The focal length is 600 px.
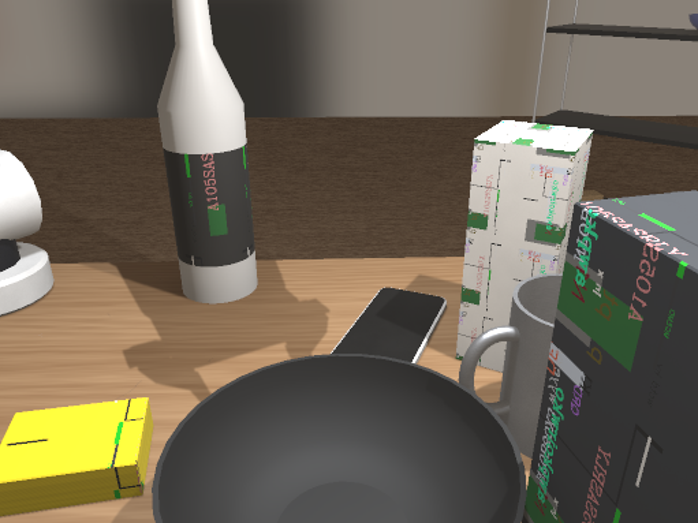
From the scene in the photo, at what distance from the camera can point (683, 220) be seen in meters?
0.24

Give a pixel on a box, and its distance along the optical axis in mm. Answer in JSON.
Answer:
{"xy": [517, 220], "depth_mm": 434}

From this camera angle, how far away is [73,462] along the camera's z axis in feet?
1.20

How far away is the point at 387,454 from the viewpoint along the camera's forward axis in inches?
15.34

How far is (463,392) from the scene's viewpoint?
36.9cm

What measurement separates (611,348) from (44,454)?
331mm

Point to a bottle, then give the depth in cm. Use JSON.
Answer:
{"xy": [205, 153], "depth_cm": 53.4}

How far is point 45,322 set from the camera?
56.6 cm

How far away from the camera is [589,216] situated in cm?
24.9

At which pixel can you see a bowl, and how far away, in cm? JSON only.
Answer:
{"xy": [343, 479], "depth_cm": 38.1}

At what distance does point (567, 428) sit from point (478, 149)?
0.709 ft

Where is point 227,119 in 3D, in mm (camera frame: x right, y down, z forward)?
(-106, -125, 533)

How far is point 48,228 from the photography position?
2.63m

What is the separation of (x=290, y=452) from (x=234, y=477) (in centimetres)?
4.1

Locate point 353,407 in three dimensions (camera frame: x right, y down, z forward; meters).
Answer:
(0.003, 0.098, 0.405)

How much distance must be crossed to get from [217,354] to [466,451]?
243 mm

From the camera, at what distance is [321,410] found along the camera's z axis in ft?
1.32

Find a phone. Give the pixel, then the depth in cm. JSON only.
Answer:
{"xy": [394, 325], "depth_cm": 54.2}
